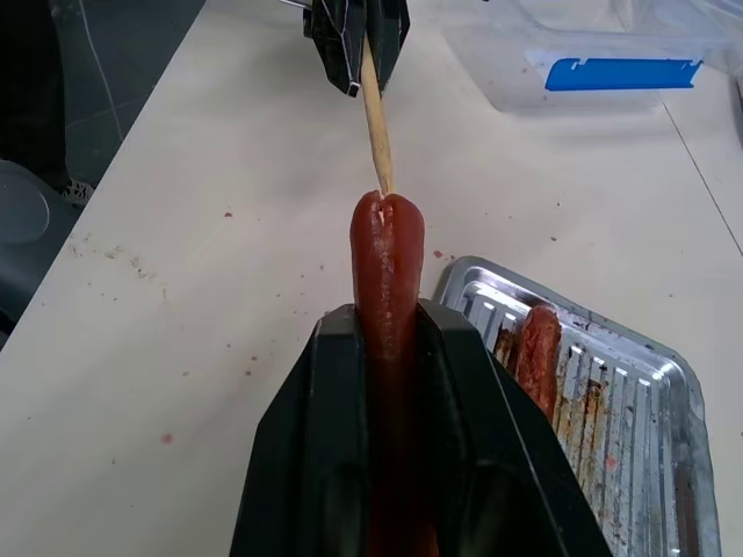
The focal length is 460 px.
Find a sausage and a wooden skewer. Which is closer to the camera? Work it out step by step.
Sausage: at (540, 335), depth ≈ 20.9 cm
Wooden skewer: at (367, 70), depth ≈ 14.4 cm
Compare the depths: 14.4 < 20.9
Closer: wooden skewer
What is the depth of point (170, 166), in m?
0.239
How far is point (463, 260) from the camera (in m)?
0.236
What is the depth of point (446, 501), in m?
0.063
